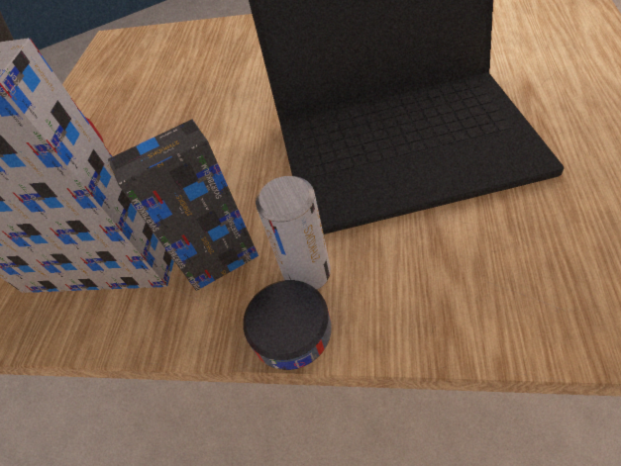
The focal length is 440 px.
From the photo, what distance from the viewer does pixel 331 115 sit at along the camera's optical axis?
2.062 ft

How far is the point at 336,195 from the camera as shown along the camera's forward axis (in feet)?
1.76

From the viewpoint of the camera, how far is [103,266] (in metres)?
0.48

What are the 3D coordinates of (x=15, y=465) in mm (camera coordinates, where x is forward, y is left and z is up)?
(1134, 764, -602)

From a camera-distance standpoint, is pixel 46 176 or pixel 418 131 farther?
pixel 418 131

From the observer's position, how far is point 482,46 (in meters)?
0.61

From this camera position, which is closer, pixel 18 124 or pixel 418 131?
pixel 18 124

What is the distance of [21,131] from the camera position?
32.4 cm

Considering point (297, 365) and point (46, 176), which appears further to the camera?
point (297, 365)

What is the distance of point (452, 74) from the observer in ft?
2.06

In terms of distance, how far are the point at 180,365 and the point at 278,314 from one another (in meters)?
0.12

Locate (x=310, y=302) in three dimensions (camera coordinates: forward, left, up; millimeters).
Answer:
(430, 0, -68)

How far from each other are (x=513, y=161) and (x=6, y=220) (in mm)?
549

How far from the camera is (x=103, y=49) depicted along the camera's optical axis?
34.42 inches

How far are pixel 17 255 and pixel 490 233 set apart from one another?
51.2 centimetres

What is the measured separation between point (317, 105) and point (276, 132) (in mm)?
71

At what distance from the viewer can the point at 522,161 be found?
20.69 inches
